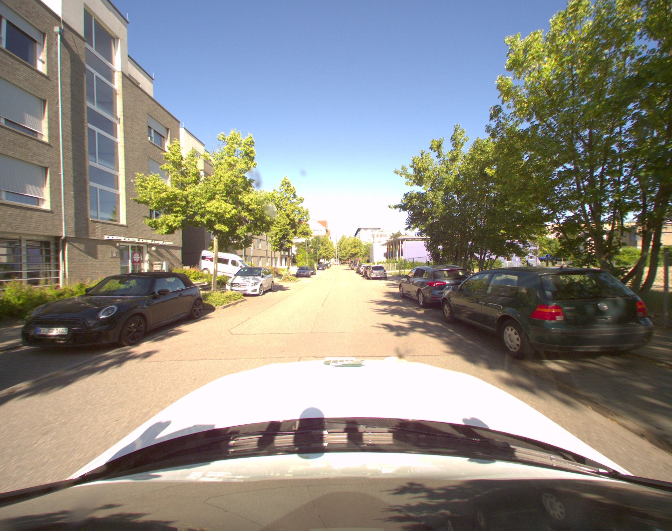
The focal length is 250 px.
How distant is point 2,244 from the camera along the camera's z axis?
9.91m

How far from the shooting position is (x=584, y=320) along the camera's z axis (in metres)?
3.50

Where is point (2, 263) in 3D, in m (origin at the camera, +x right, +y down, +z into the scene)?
(-13.28, -0.02, 9.87)

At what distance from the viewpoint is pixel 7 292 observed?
683 centimetres

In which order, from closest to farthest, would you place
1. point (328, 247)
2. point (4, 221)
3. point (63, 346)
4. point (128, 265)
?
point (63, 346) < point (4, 221) < point (128, 265) < point (328, 247)

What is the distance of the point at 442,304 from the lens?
22.8ft

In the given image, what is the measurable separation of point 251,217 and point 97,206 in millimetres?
11737

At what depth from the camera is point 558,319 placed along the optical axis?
139 inches

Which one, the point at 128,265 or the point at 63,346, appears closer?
the point at 63,346

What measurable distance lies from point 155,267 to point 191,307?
1205cm

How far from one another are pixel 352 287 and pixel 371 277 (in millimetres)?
8091

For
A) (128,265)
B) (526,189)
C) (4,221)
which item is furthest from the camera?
(128,265)

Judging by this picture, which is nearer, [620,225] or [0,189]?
[620,225]

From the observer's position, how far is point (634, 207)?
7.67 metres

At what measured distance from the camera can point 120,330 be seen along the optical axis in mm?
5030

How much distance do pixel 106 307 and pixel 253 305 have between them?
552 centimetres

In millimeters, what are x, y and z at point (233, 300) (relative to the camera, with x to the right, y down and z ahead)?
(-4629, 1557, 10855)

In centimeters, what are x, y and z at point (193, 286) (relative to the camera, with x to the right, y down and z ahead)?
(-456, 67, 775)

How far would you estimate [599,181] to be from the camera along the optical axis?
734cm

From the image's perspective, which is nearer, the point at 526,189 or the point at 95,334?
the point at 95,334

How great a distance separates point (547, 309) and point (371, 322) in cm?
392

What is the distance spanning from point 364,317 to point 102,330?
5892 mm

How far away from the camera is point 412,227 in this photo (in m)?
17.0
